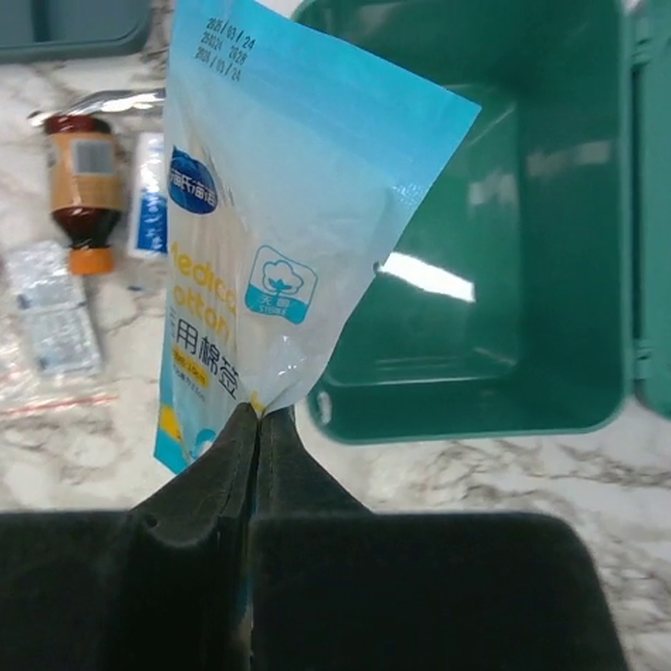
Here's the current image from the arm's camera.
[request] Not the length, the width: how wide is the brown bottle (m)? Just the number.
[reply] 0.044
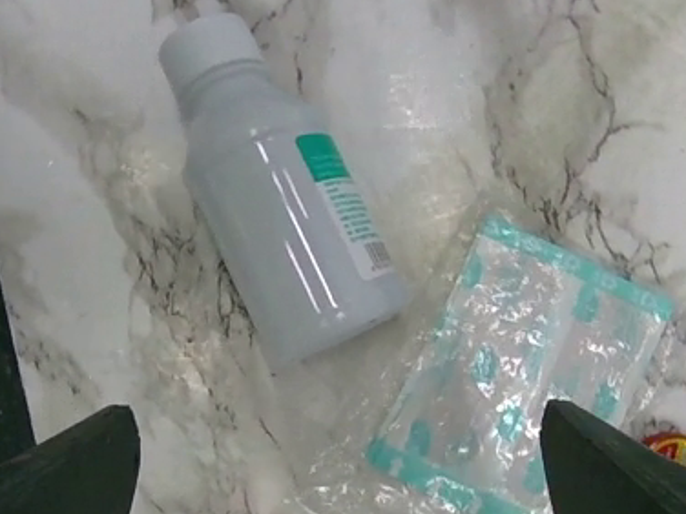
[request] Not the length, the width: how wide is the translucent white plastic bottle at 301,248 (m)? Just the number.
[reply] 0.042
